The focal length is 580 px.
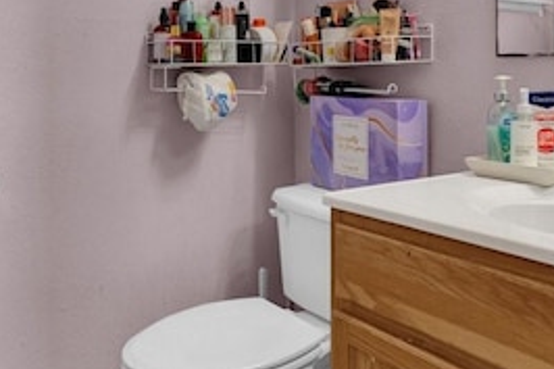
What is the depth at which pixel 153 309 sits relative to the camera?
184 cm

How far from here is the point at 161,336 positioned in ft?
4.81

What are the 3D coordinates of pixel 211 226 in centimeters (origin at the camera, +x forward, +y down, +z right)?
(192, 13, -22)

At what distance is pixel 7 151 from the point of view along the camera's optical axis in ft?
4.90

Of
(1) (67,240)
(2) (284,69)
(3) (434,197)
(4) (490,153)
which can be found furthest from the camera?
(2) (284,69)

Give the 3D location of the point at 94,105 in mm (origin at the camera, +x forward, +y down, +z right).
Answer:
(1620, -231, -530)

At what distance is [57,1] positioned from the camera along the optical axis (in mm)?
1508

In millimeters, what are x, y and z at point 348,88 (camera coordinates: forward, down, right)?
(1753, -295, 210)

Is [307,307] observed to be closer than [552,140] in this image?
No

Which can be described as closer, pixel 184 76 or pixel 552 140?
pixel 552 140

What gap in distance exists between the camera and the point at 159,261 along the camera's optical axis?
182cm

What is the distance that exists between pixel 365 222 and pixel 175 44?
86 cm

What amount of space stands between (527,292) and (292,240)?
92 cm

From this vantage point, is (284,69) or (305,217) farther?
(284,69)

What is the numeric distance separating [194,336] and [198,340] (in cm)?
2

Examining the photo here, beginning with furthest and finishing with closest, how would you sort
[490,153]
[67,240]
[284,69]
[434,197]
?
1. [284,69]
2. [67,240]
3. [490,153]
4. [434,197]

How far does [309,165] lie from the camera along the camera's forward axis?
203 cm

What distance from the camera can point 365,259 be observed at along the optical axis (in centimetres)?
107

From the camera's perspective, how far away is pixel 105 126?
165cm

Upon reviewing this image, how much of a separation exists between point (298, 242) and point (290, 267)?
0.28ft

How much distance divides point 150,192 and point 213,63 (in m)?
0.44

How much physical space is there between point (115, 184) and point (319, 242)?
2.02 feet

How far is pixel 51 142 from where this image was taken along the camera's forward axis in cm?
156
